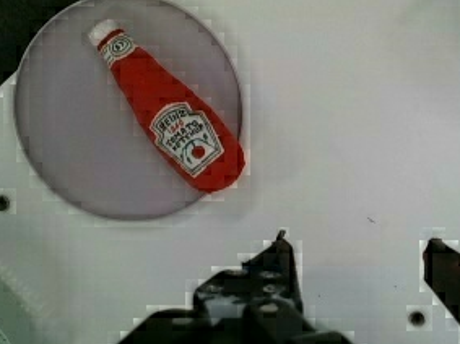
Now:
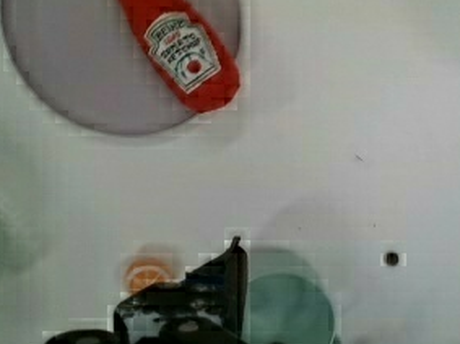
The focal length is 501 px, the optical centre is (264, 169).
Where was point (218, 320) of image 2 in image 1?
on the gripper
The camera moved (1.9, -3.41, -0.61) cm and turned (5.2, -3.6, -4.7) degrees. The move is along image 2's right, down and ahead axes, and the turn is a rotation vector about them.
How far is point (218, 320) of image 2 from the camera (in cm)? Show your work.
Match in image 1: it moves with the camera, so can't triangulate
Depth by eye ≈ 10.9 cm
